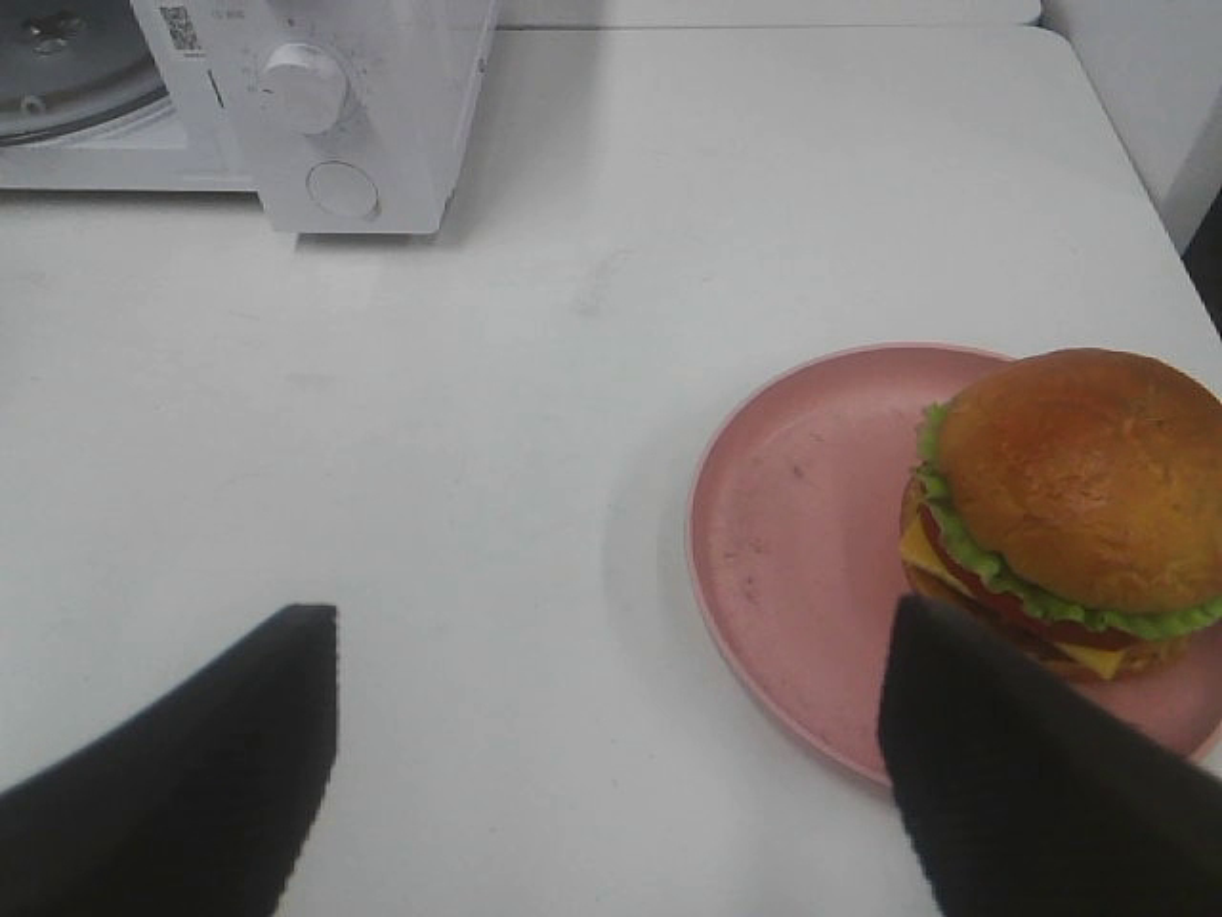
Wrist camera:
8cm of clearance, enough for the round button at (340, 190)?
Yep
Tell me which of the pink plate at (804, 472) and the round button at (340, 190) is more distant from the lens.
round button
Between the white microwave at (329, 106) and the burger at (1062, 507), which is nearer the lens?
burger
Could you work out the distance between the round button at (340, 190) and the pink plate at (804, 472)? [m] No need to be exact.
0.28
